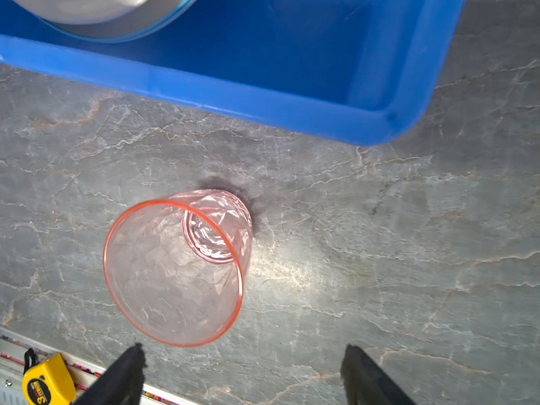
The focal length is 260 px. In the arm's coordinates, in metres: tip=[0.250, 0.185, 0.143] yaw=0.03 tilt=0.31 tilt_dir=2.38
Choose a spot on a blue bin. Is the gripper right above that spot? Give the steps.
Blue bin: pixel (316, 63)
Where the gripper would land: (274, 237)
Error right in the picture ≈ 0.027 m
Error up in the picture ≈ 0.122 m
Picture right, in the arm's axes = (cos(yaw), sin(yaw)) = (cos(0.03), sin(0.03)) = (1.000, 0.030)
Picture up, in the arm's axes = (-sin(yaw), cos(yaw)) = (-0.030, 1.000)
Move = error right * picture right + error up * picture up = 0.027 * (1.000, 0.030) + 0.122 * (-0.030, 1.000) = (0.023, 0.123) m
Target = tip + move = (0.250, 0.185) + (0.023, 0.123) = (0.273, 0.308) m
Distance to move = sqrt(0.023^2 + 0.123^2) = 0.125 m
Lined up (within 0.02 m)? 0.125 >= 0.02, so no
